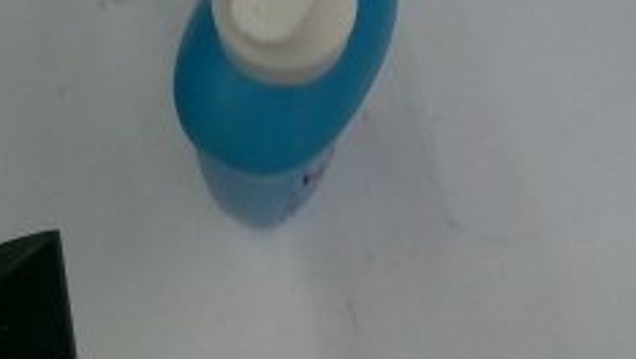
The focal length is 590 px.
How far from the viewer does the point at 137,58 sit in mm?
331

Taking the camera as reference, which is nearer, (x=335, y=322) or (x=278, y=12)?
(x=278, y=12)

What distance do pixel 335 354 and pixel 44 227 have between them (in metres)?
0.167

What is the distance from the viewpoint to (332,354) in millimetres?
303

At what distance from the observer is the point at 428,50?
0.348 metres

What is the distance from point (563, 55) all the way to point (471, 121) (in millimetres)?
71

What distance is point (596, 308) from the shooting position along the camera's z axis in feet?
1.052

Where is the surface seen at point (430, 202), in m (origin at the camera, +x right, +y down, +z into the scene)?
(0.062, 0.013, 0.327)

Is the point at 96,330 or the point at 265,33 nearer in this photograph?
the point at 265,33

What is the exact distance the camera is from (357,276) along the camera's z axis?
1.031 feet

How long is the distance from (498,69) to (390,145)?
8.0 centimetres

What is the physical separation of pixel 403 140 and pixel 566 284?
11.9cm

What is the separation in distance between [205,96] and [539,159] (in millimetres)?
242

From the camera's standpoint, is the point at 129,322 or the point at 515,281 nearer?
the point at 129,322

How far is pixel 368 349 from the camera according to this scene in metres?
0.305

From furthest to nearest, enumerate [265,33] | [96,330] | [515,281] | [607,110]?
1. [607,110]
2. [515,281]
3. [96,330]
4. [265,33]

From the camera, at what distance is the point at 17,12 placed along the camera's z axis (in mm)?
331

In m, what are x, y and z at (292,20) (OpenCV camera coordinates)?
(-0.006, -0.036, 0.135)

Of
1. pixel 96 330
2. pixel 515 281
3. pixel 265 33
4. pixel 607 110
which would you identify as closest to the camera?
pixel 265 33

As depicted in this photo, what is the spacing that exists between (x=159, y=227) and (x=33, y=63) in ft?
0.380

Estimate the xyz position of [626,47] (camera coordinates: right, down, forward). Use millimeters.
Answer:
(182, -78, 359)

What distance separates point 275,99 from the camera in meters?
0.146

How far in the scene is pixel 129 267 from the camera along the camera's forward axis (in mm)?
305
